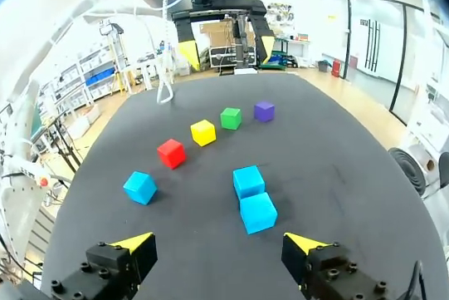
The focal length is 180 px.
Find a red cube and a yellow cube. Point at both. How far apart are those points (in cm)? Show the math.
Red cube: pixel (171, 151), depth ~ 24.8 cm
Yellow cube: pixel (204, 134), depth ~ 28.5 cm
Offset in the image plane ~ 5.6 cm
Depth offset = 28.5 - 24.8 = 3.7 cm
Straight-line distance = sqrt(offset in the image plane**2 + depth offset**2) = sqrt(5.6**2 + 3.7**2) = 6.7 cm
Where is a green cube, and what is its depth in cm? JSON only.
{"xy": [230, 117], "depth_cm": 31.0}
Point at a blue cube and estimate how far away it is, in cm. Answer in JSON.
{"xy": [257, 209], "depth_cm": 17.1}
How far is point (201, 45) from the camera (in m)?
3.170
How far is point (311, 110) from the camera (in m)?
0.367
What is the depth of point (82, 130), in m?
2.109
